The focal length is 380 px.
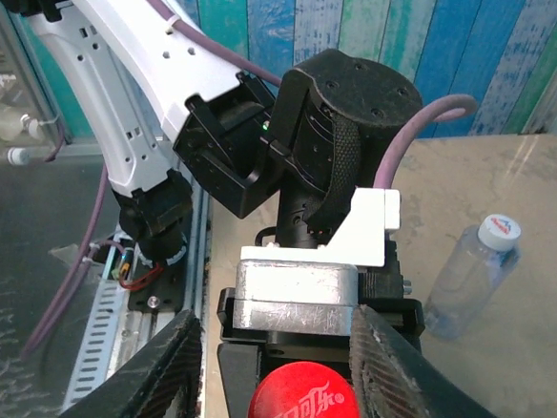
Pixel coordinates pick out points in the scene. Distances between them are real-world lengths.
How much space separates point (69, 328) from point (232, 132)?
0.38 m

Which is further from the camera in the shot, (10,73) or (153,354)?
(10,73)

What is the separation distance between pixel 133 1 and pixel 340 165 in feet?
0.65

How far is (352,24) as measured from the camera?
645mm

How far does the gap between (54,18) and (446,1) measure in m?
0.61

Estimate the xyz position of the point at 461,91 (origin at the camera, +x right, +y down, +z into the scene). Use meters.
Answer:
(0.375, -0.242, 0.764)

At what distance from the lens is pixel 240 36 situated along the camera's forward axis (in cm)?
64.1

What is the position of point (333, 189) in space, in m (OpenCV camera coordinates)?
(0.027, -0.010, 0.188)

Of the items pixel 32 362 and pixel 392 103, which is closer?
pixel 392 103

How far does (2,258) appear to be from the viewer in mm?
540

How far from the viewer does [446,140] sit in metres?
0.76

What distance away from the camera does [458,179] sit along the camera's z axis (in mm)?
675

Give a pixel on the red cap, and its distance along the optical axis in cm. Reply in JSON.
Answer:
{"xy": [304, 404], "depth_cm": 9.3}

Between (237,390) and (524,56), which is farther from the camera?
(524,56)

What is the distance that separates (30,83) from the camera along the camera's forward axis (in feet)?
2.11

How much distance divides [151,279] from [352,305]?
0.43 metres

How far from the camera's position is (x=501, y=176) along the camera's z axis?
26.93 inches

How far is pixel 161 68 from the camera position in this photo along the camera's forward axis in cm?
25.1
